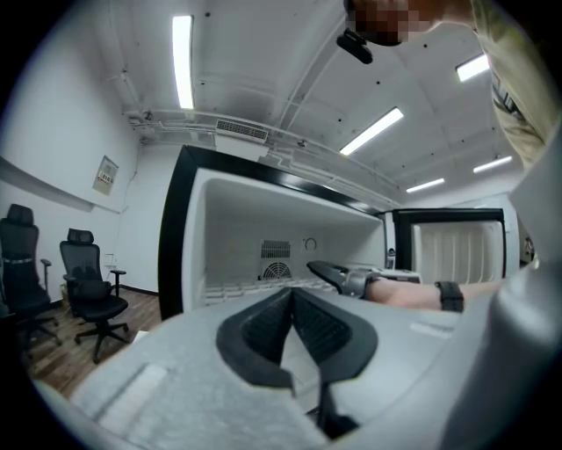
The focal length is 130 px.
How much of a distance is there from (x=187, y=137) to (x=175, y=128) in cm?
37.2

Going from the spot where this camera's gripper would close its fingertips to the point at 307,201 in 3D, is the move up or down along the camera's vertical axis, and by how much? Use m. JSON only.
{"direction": "up", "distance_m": 0.084}

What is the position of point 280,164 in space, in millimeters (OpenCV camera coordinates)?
(-71, -1213, 2570)

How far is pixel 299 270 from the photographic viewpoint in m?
0.383

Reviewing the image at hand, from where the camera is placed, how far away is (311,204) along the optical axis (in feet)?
0.618

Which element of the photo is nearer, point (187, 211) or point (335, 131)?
point (187, 211)

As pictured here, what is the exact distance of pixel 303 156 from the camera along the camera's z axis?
277.9cm

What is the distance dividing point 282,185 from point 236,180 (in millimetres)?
54

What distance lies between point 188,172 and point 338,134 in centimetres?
334.5

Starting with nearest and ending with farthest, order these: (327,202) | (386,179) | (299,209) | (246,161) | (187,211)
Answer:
(187,211)
(246,161)
(327,202)
(299,209)
(386,179)

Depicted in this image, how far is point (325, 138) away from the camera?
2657mm

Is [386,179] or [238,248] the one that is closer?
[238,248]

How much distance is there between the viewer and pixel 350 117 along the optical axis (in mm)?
2004

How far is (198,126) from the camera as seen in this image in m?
1.811

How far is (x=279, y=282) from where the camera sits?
0.343m

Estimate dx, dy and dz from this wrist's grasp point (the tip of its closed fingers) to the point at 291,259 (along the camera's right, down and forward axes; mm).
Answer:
(15, 51, 268)

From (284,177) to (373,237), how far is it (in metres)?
0.280

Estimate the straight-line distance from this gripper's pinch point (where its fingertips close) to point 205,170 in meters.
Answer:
0.133

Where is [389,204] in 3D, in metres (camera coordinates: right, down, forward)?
(4.010, -0.752, 4.242)

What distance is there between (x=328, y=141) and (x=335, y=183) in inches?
41.00

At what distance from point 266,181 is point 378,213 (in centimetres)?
29.0

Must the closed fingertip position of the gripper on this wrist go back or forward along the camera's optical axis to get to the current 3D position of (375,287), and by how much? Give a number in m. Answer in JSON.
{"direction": "forward", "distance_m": 0.026}

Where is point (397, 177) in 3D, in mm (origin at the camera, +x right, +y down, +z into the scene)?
(3935, -1635, 3632)

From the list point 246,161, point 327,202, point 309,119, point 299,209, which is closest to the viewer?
point 246,161

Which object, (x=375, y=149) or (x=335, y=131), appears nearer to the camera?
(x=335, y=131)

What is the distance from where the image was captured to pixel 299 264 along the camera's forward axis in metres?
0.387

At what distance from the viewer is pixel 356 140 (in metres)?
1.807
